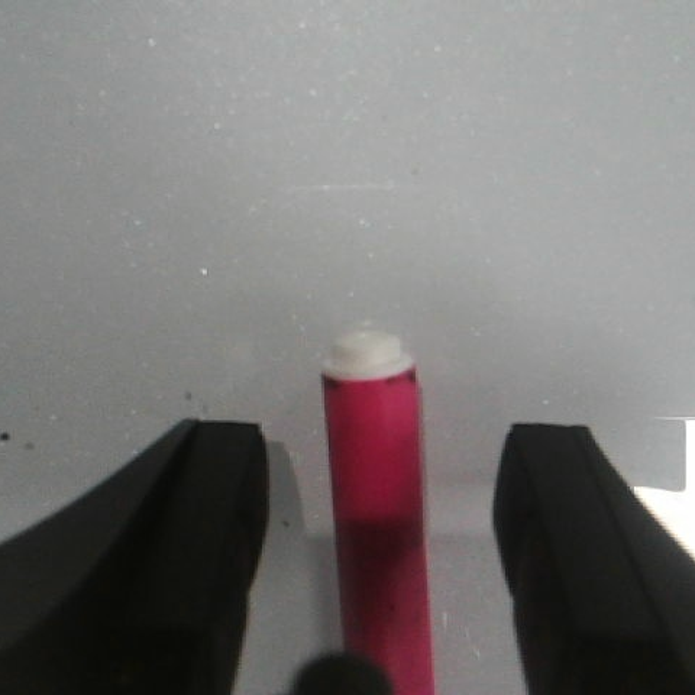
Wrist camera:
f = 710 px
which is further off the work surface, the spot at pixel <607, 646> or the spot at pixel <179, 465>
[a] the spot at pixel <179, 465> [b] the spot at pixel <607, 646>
b
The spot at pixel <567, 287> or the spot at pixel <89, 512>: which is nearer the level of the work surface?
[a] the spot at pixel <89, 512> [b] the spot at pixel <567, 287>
b
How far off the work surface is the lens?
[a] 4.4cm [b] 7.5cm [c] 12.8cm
c
